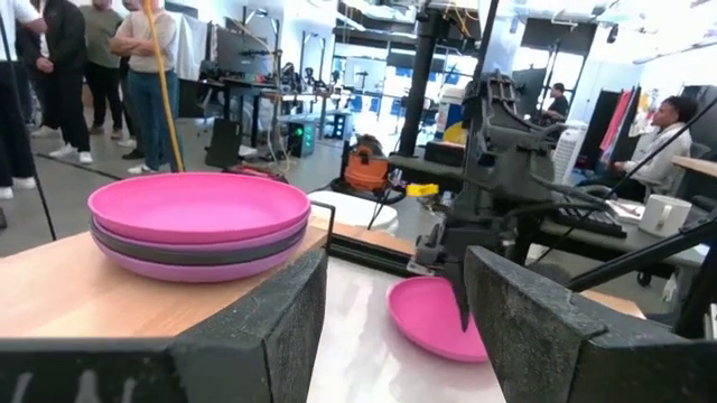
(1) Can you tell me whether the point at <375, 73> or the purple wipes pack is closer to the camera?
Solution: I can't find the purple wipes pack in this picture.
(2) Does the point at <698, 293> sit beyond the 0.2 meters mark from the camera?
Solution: yes
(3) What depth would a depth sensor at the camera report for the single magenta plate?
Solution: Around 0.556 meters.
